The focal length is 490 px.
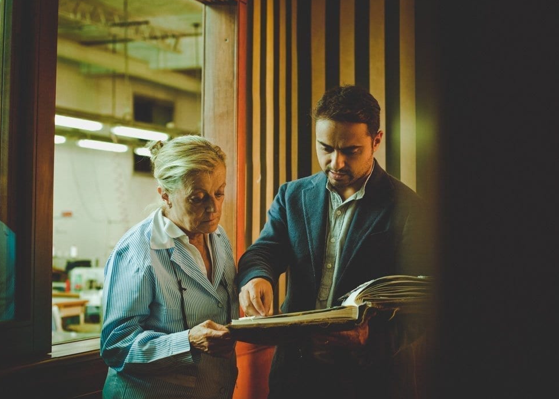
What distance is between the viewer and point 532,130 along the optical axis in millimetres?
380

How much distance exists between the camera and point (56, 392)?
1609 mm

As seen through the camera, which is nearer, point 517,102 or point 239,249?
point 517,102

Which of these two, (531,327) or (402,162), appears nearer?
(531,327)

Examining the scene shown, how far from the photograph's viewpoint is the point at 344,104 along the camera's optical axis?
146cm

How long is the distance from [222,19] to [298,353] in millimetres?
1683

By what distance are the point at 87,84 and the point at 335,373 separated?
785 centimetres

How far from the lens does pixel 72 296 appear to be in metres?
5.87

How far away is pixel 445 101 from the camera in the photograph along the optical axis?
1.36ft

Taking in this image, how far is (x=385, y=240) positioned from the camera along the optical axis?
1485mm

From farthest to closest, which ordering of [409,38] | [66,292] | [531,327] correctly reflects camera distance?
[66,292] > [409,38] > [531,327]

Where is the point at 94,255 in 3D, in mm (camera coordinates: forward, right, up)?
(8665, -3280, -995)

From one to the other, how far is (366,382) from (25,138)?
4.41 ft

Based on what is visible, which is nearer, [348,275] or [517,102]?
[517,102]

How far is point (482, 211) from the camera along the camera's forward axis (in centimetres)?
40

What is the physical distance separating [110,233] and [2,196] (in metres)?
7.46

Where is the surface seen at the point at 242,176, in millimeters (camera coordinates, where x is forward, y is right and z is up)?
(2441, -182, 116)

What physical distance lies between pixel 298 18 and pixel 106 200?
7245 mm

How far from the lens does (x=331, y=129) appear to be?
1.47 m

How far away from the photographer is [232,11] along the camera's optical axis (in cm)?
243

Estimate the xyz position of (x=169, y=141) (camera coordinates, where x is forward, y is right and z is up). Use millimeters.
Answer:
(1484, -333, 176)

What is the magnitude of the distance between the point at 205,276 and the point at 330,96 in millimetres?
661

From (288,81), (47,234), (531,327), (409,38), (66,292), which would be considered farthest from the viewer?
(66,292)
